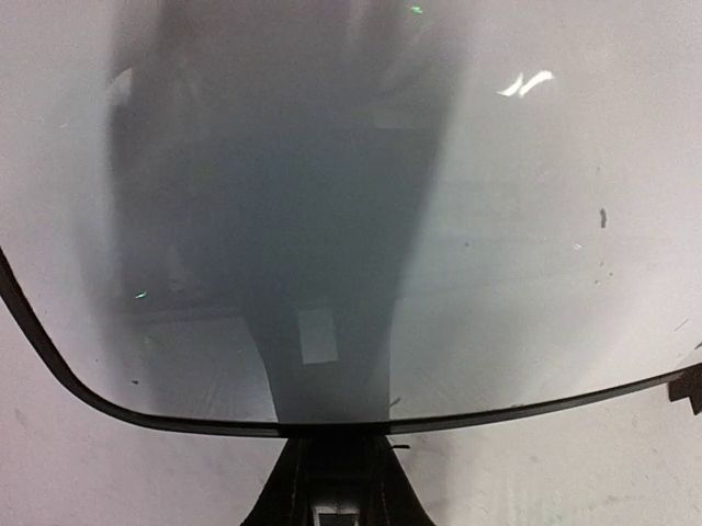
Point [174, 458] appears at a camera distance of 113 millimetres.
From point [71, 480] to point [603, 418] it is 219 millimetres.
The distance from point [174, 458] to point [510, 435] is 122 millimetres.
From where the picture was taken, point [53, 400] is about 118 millimetres away.
From the lens, point [510, 435] is about 115 millimetres away.
